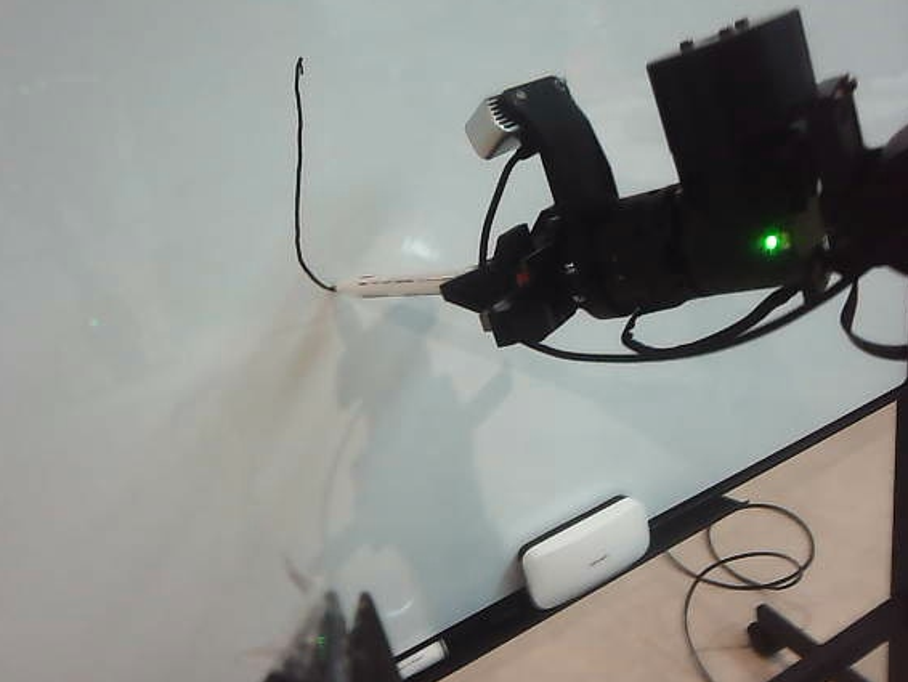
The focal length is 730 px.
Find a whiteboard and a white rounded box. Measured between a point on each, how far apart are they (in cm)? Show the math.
Whiteboard: at (98, 344), depth ≈ 46.9 cm
White rounded box: at (586, 551), depth ≈ 65.9 cm
Difference in the image plane ≈ 40.6 cm
Depth difference = 65.9 - 46.9 = 19.0 cm
Distance = √(difference in the image plane² + depth difference²) = √(40.6² + 19.0²) = 44.8 cm
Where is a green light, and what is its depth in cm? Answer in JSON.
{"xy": [769, 239], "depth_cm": 29.5}
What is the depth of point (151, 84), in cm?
43.9
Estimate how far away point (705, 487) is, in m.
0.740
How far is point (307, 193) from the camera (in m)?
0.495
